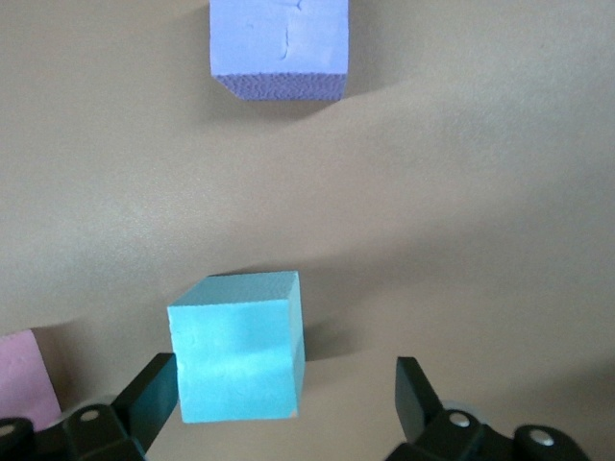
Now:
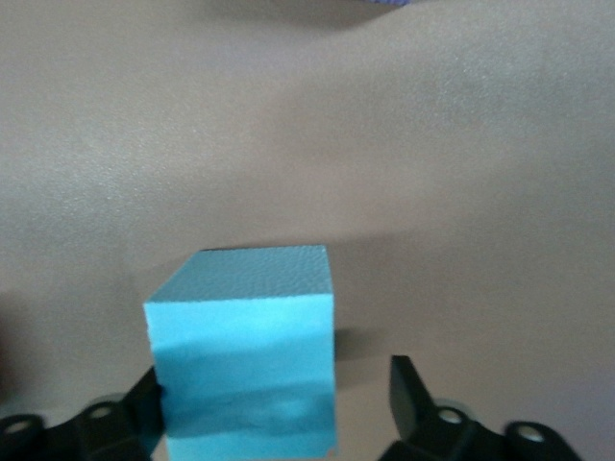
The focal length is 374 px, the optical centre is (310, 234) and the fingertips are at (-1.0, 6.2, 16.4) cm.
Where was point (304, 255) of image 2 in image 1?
[279, 277]
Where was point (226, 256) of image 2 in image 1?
[225, 279]
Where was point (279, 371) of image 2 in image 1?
[255, 354]
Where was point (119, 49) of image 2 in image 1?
[151, 146]
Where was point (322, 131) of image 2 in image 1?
[292, 188]
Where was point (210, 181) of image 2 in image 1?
[217, 229]
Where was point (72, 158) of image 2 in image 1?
[122, 220]
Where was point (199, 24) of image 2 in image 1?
[202, 125]
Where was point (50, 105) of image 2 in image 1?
[107, 186]
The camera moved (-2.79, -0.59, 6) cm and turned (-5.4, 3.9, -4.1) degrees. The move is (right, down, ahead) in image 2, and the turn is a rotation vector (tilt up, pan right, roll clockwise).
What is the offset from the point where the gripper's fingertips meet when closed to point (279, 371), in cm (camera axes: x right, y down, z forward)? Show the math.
In image 1: (255, 354)
Lens distortion: small
Without the rotation = (255, 354) rotated by (5.4, -3.9, 4.1) degrees = (223, 312)
Shift in y = 312 - 371 = -59 px
Pixels from centre = 312 - 234 = 78 px
Depth = (focal length × move down - pixels from centre × move ahead) / shift = (374 × (-0.59) - 78 × 6) / (-59) = (-220.66 - 468) / (-59) = -688.66 / (-59) = 11.7 cm
Right of the camera = (x - centre x) × depth / focal length = (279 - 310) × 11.7 / 374 = -1.0 cm
Down from the camera = (y - centre y) × depth / focal length = (371 - 234) × 11.7 / 374 = 4.3 cm
Offset = (right, down, depth) - fingertips = (-1.0, 4.3, 11.7) - (-1.0, 6.2, 16.4) = (0.0, -1.9, -4.7) cm
Would the fingertips close on that exact spot? no
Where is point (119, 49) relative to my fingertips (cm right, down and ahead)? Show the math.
In image 1: (151, 146)
Lens distortion: small
Without the rotation = (151, 146) rotated by (5.4, -3.9, 4.1) degrees = (123, 91)
Shift in y = 91 - 49 = 42 px
Pixels from centre = 91 - 234 = -143 px
Depth = (focal length × move down - pixels from centre × move ahead) / shift = (374 × (-0.59) - (-143) × 6) / 42 = (-220.66 - (-858)) / 42 = 637.34 / 42 = 15.2 cm
Right of the camera ≈ -7.9 cm
Down from the camera ≈ -7.6 cm
Offset = (right, down, depth) - fingertips = (-7.9, -7.6, 15.2) - (-1.0, 6.2, 16.4) = (-6.9, -13.8, -1.2) cm
Would the fingertips close on that exact spot? no
